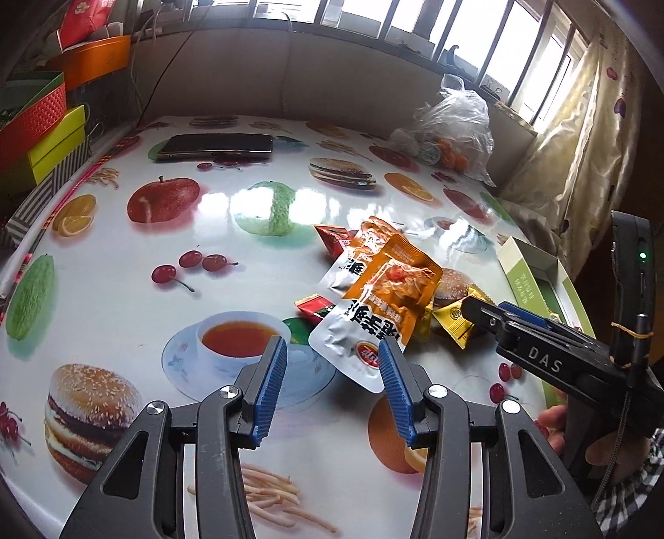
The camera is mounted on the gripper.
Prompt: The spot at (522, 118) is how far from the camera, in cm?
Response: The depth is 48.8 centimetres.

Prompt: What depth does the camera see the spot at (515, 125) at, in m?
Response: Estimated at 0.504 metres.

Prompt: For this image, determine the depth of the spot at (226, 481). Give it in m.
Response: It's roughly 0.041 metres from the lens.

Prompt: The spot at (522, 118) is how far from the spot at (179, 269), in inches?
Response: 35.5 inches

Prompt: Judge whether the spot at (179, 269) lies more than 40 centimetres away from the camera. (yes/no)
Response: no

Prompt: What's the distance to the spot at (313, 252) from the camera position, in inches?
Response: Its depth is about 8.5 inches.

